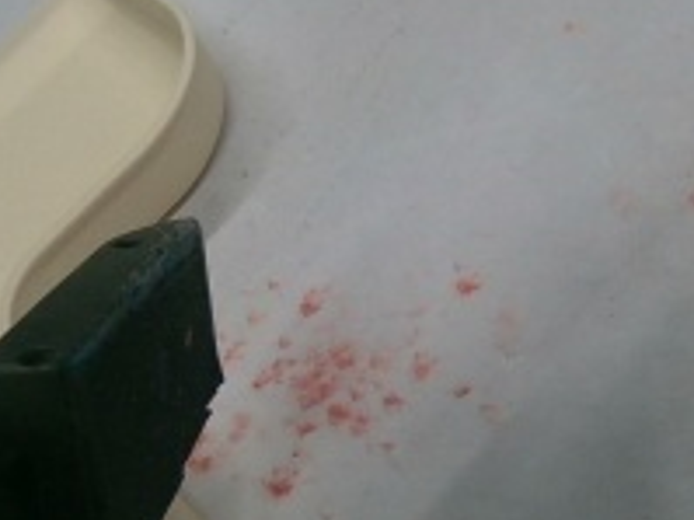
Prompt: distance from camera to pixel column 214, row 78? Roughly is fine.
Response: 7 in

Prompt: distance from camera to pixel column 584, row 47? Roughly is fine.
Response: 6 in

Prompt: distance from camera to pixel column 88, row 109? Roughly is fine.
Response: 8 in

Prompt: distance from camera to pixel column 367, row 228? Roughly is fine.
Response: 6 in

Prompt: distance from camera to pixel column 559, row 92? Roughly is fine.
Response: 6 in

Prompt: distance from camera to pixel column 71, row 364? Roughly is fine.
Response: 3 in

